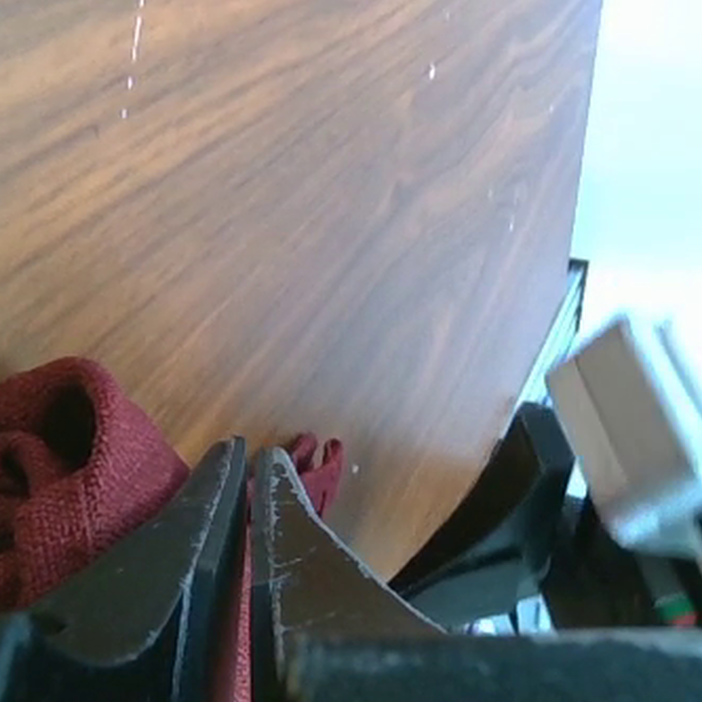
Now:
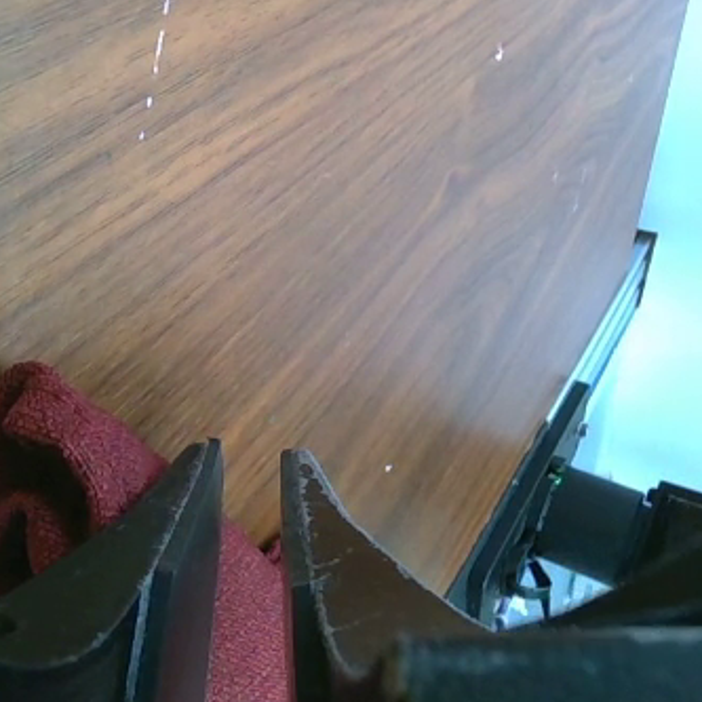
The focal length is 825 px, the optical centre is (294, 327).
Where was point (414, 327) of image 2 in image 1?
[371, 328]
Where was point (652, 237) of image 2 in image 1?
[584, 264]
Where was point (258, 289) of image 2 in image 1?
[229, 272]
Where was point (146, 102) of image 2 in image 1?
[127, 83]
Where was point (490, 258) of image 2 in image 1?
[436, 267]
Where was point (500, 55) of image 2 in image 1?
[433, 73]
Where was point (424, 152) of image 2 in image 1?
[371, 157]
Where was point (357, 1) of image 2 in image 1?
[304, 9]
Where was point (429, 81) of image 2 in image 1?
[371, 90]
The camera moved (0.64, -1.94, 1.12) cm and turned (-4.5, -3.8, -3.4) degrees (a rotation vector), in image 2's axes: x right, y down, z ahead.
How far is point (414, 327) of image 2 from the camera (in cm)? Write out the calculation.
Same point in image 1: (371, 328)
Lens distortion: small
Without the rotation = (371, 328) rotated by (4.5, 3.8, 3.4) degrees = (429, 269)
Shift in y = 269 - 327 = -58 px
Pixels from centre = 269 - 327 = -58 px
Depth = (focal length * move down - pixels from centre * move ahead) / shift = (825 * (-1.94) - (-58) * 1.12) / (-58) = (-1600.5 - (-64.96)) / (-58) = -1535.54 / (-58) = 26.5 cm
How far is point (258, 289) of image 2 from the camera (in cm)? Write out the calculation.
Same point in image 1: (229, 272)
Lens distortion: small
Without the rotation = (229, 272) rotated by (4.5, 3.8, 3.4) degrees = (289, 205)
Shift in y = 205 - 289 = -84 px
Pixels from centre = 205 - 327 = -122 px
Depth = (focal length * move down - pixels from centre * move ahead) / shift = (825 * (-1.94) - (-122) * 1.12) / (-84) = (-1600.5 - (-136.64)) / (-84) = -1463.86 / (-84) = 17.4 cm
